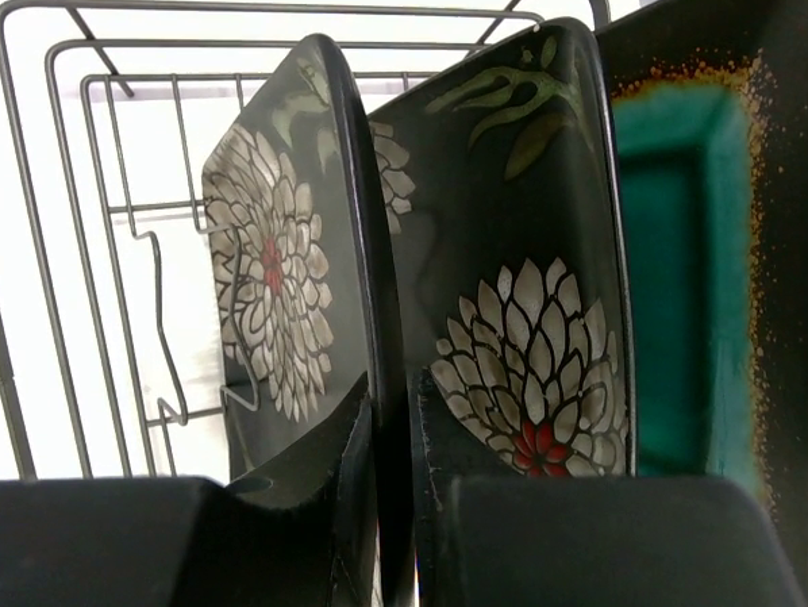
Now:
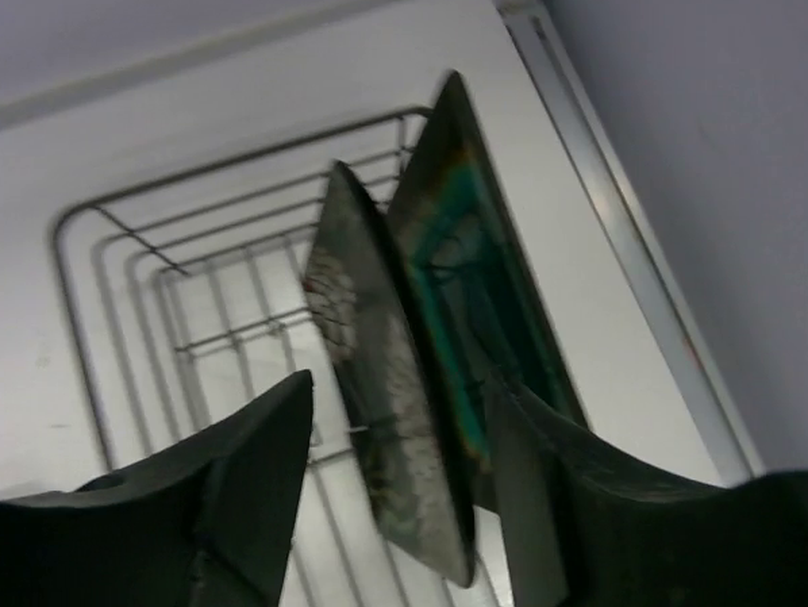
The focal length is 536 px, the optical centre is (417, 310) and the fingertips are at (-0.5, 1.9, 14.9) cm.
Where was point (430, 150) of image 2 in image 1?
[638, 41]
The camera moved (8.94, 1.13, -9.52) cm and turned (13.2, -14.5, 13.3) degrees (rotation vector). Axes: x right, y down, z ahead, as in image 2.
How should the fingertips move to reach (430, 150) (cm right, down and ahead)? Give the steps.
Match in image 1: (638, 41)
Lens distortion: small
With the camera's turn undone = (638, 41) rotated by (-13.2, 14.5, -13.3) degrees = (725, 99)
Parallax in x = 725 - 430 = 295 px
Pixels from centre = 725 - 417 = 308 px
Depth = (focal length · move right - pixels from centre · move ahead) / parallax = (536 · 8.94 - 308 · (-9.52)) / 295 = (4791.84 - (-2932.16)) / 295 = 7724 / 295 = 26.2 cm
Right of the camera = (x - centre x) · depth / focal length = (430 - 417) · 26.2 / 536 = 0.6 cm
Down from the camera = (y - centre y) · depth / focal length = (150 - 310) · 26.2 / 536 = -7.8 cm
Offset = (right, down, depth) - fingertips = (0.6, -7.8, 26.2) - (-0.5, 1.9, 14.9) = (1.1, -9.7, 11.3) cm
Is that point where the fingertips would close? no
